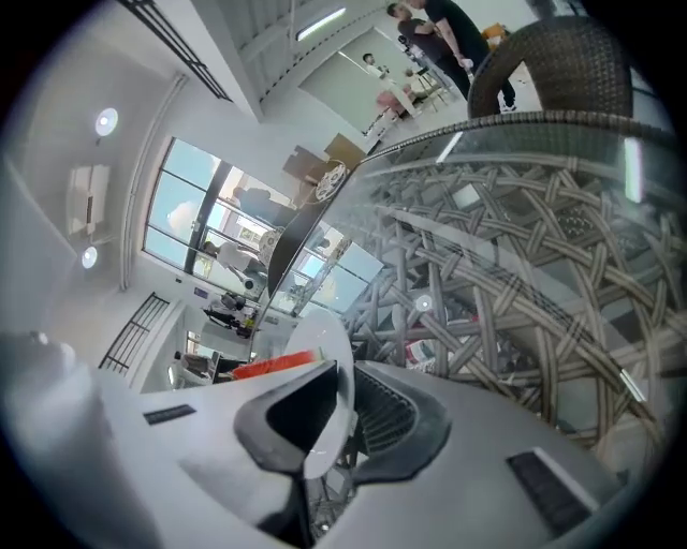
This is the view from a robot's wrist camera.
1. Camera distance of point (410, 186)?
6.7 in.
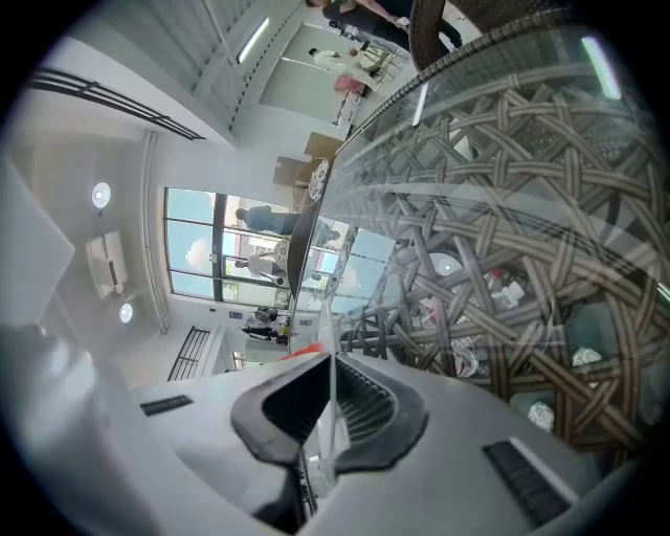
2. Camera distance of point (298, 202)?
118.8 in.
